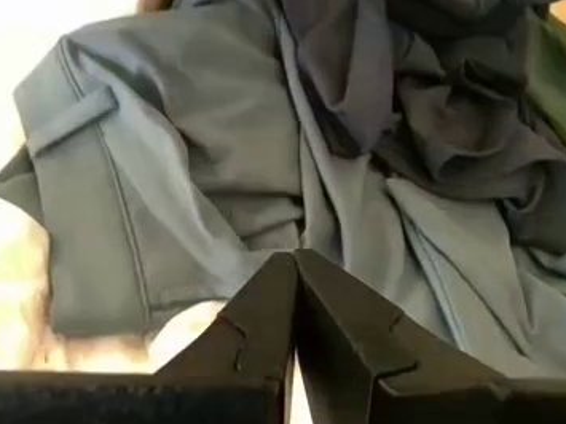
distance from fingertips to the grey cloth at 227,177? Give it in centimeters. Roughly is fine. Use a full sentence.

The grey cloth at 227,177 is located 15cm from the end effector's fingertips.

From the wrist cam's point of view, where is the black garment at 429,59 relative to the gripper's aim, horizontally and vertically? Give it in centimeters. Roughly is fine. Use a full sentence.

Centering the claw on the black garment at 429,59 means moving it 11cm right and 2cm up.

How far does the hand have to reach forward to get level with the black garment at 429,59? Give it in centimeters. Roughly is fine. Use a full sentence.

The along-axis distance from the fingertips to the black garment at 429,59 works out to 24cm.

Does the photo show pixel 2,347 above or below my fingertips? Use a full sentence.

In the photo, pixel 2,347 is below the fingertips.

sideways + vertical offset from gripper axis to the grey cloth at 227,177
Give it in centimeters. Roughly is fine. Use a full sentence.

The sideways and vertical offset from the gripper's axis to the grey cloth at 227,177 is 2cm left and 3cm down.

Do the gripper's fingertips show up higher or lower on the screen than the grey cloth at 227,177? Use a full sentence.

In the picture, the gripper's fingertips appear lower than the grey cloth at 227,177.

